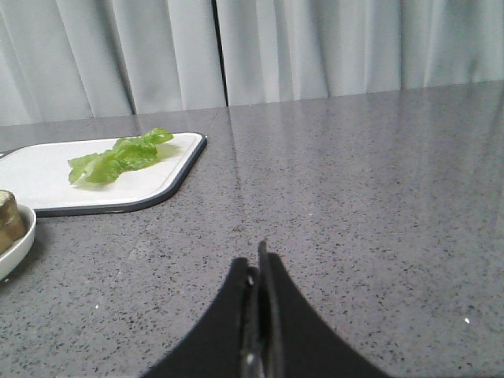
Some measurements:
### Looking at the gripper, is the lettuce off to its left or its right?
Left.

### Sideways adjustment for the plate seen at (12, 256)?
185 millimeters to the left.

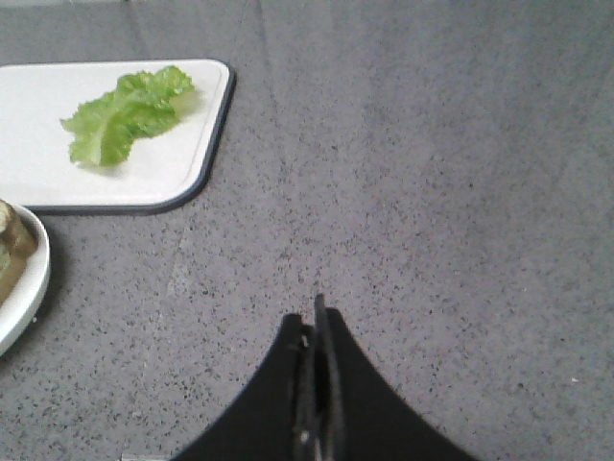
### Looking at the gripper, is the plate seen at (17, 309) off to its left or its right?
Left.

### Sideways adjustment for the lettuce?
175 millimeters to the left.

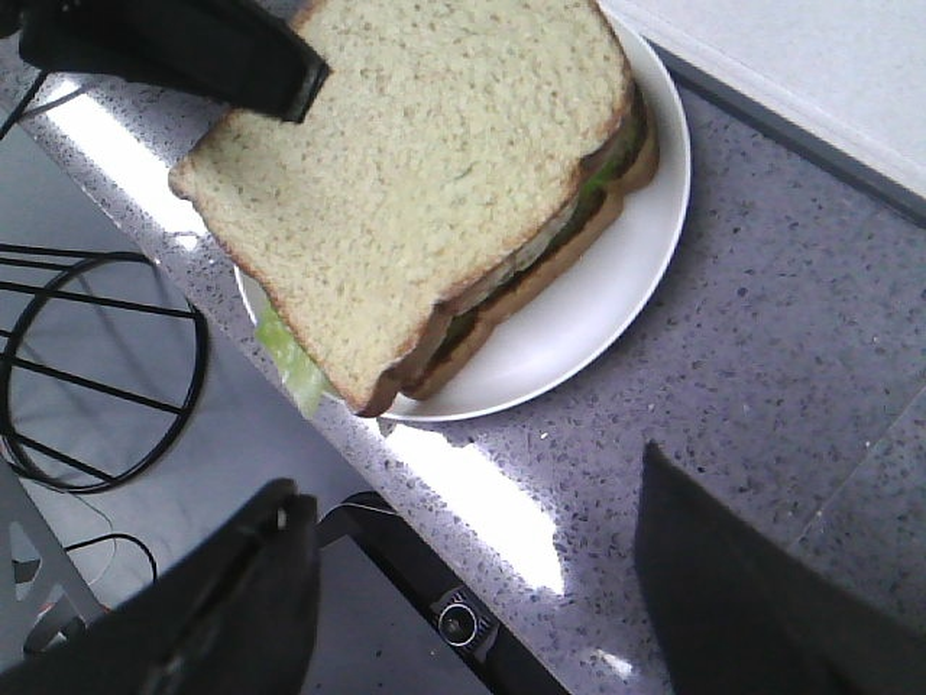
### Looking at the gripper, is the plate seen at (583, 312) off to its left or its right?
Right.

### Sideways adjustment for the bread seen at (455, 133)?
5 millimeters to the left.

